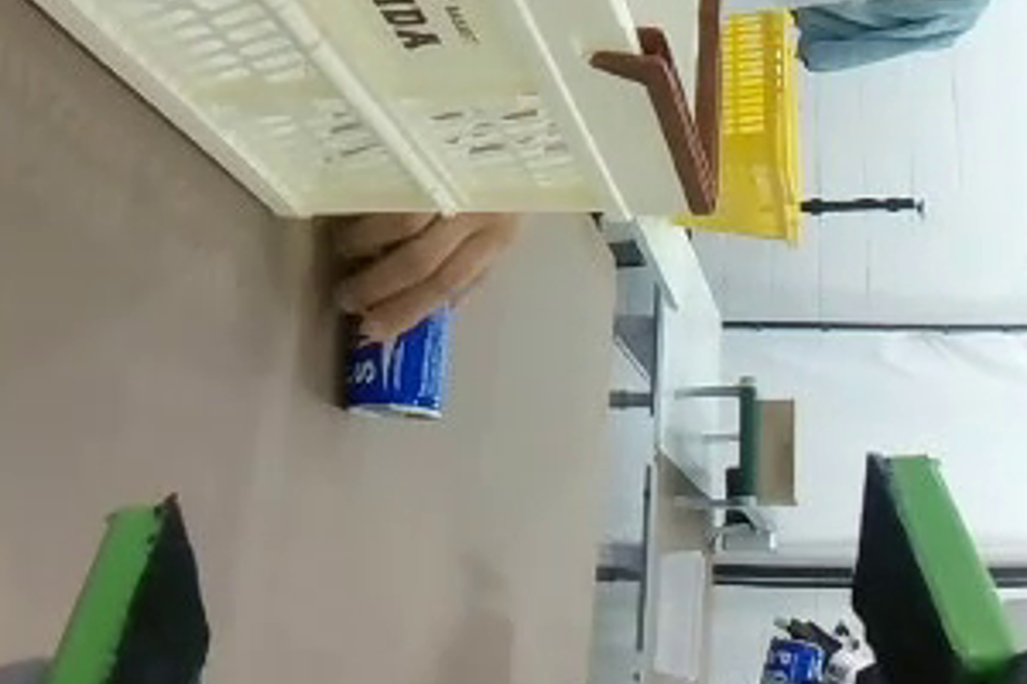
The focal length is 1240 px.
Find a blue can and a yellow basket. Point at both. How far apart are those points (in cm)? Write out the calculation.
Blue can: pixel (398, 377), depth ≈ 64.1 cm
Yellow basket: pixel (765, 176), depth ≈ 151.9 cm
Offset across the image ≈ 42.7 cm
Depth offset = 151.9 - 64.1 = 87.8 cm
Distance = sqrt(offset across the image^2 + depth offset^2) = sqrt(42.7^2 + 87.8^2) = 97.6 cm
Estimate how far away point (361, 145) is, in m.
0.497
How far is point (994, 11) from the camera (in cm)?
474.4
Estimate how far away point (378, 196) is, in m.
0.552
